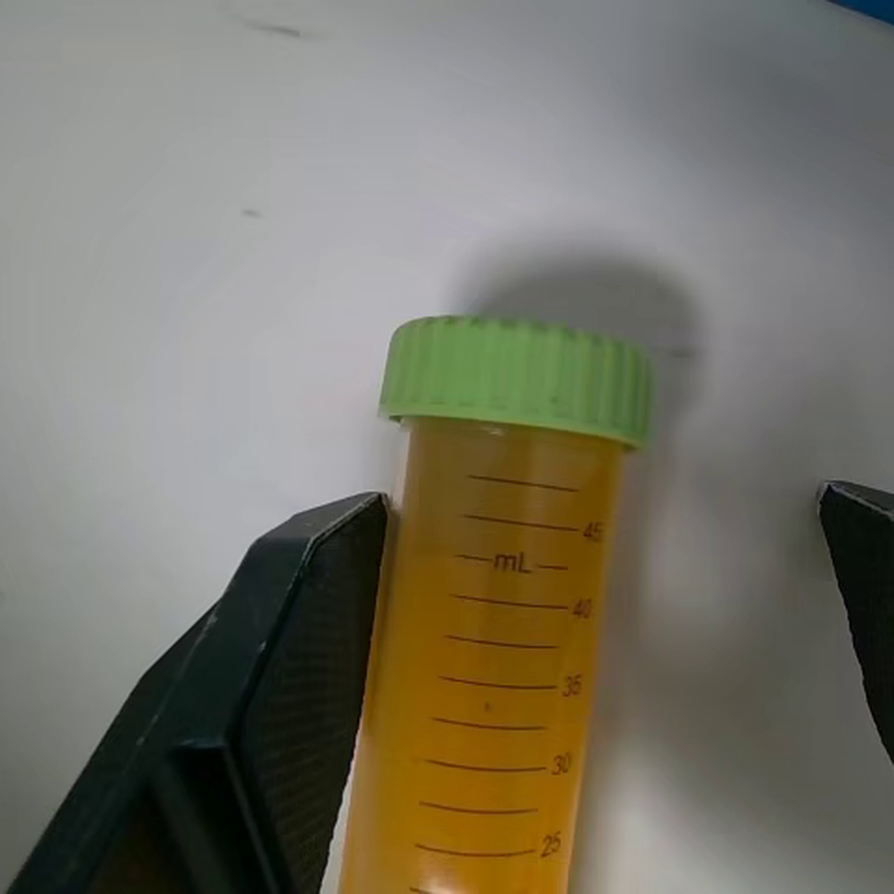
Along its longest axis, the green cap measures 3.6 cm.
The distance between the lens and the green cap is 9.0 cm.
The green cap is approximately 1.3 cm in width.
